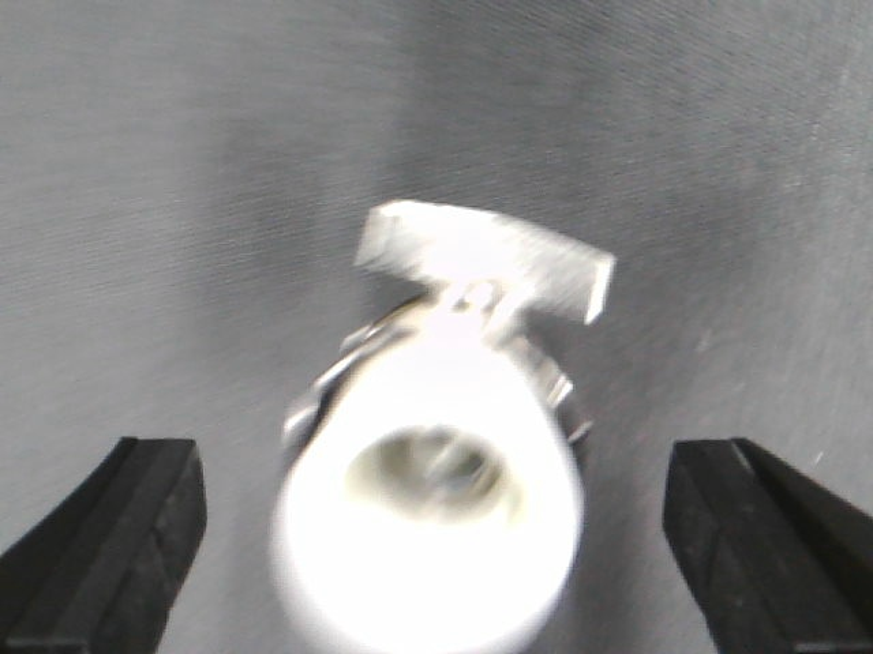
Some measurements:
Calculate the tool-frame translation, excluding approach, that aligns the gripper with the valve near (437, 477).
right 0.1 centimeters / down 3.8 centimeters
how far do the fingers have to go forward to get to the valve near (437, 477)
5.3 centimeters
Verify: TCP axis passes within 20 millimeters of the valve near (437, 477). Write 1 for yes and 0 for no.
0
